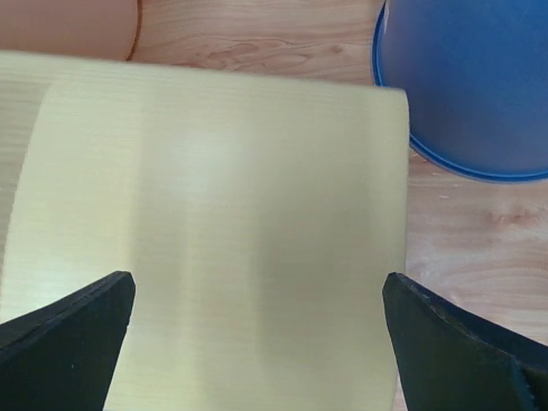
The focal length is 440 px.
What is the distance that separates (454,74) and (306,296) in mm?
164

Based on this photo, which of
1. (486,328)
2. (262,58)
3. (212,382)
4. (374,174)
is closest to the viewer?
(486,328)

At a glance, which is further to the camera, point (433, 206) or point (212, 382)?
point (433, 206)

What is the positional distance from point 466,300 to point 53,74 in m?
0.364

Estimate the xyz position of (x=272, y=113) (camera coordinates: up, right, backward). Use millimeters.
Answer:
(49, -1, -236)

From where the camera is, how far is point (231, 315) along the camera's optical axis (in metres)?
0.207

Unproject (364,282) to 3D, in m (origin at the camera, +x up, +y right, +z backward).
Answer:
(-0.038, 0.044, -0.211)

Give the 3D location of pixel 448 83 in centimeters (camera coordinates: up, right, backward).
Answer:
(7.7, 11.1, -27.8)

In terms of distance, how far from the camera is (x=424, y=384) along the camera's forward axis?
10.9cm

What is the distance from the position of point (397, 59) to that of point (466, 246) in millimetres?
176

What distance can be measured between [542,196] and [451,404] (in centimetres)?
35.3

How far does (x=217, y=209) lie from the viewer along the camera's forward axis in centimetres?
21.9

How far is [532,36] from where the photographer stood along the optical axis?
196mm

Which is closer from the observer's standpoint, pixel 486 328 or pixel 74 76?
pixel 486 328

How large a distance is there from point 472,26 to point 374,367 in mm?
174

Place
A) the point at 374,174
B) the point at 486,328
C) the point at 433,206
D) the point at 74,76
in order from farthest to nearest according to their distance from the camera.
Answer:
the point at 433,206
the point at 74,76
the point at 374,174
the point at 486,328

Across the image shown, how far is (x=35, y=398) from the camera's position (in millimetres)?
88

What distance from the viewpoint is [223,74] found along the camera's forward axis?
0.823ft

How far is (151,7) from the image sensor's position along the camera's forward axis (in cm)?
48.4

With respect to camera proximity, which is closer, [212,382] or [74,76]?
[212,382]

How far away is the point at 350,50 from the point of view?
43.2 cm

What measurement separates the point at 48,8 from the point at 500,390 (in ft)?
1.946

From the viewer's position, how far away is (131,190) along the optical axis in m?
0.221
